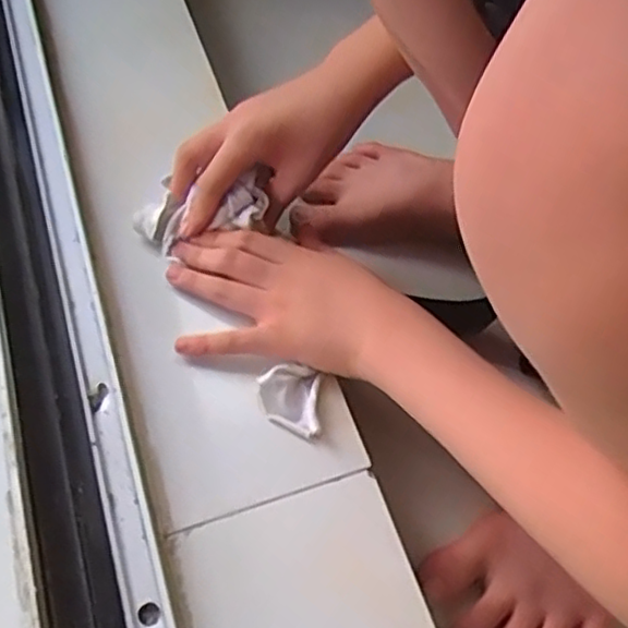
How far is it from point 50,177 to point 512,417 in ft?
1.057

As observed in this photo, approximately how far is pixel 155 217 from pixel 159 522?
185 mm

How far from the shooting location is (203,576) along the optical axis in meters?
0.366

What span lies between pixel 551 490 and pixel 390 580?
0.106 m

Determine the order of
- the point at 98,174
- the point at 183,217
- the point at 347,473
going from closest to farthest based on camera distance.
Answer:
1. the point at 347,473
2. the point at 183,217
3. the point at 98,174

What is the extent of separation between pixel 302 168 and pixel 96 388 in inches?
7.00

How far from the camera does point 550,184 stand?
135 mm

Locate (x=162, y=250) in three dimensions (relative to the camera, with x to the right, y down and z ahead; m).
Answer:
(-0.096, -0.041, 0.456)

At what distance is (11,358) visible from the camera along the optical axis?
379 millimetres

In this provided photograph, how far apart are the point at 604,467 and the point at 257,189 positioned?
253mm

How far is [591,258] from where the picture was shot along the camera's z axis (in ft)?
0.428

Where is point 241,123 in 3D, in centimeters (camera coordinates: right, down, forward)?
(-4.4, -11.4, 42.6)

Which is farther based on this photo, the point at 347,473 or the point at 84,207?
the point at 84,207

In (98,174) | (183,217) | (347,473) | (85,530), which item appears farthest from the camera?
(98,174)

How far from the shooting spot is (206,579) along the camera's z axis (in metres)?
0.365

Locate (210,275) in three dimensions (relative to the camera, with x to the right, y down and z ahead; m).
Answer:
(-0.062, -0.024, 0.433)

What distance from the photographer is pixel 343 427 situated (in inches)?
16.22

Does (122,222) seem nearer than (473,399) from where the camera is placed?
No

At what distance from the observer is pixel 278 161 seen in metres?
0.434

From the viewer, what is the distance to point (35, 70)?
20.40 inches

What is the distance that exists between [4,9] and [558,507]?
525mm

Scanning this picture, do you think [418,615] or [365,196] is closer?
[418,615]

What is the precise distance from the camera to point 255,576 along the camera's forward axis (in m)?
0.369
